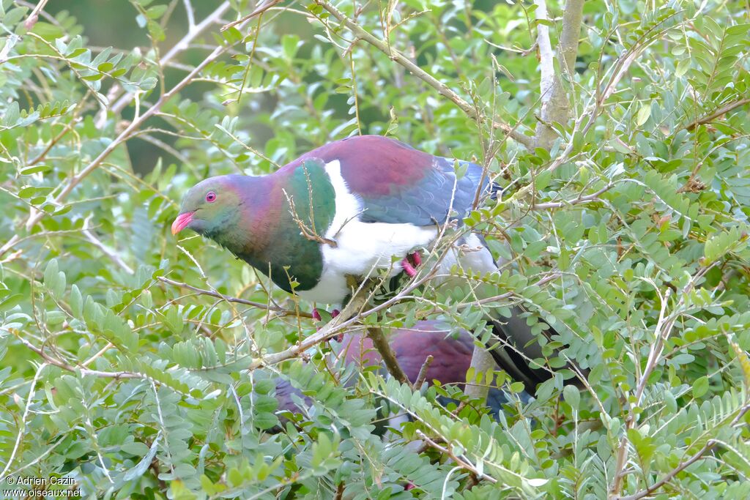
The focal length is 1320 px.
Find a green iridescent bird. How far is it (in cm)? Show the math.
Pixel: (351, 222)
Edge pixels: (192, 187), (493, 258)
Apparent span = sqrt((493 - 192)^2 + (258 - 187)^2) = 309 px
True span ≈ 35.0 cm
Distance = focal length * true span / apparent span = 1320 * 35.0 / 309 = 149.5 cm
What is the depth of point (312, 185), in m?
1.49
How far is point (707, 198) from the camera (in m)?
1.38
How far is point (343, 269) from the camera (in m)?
1.47
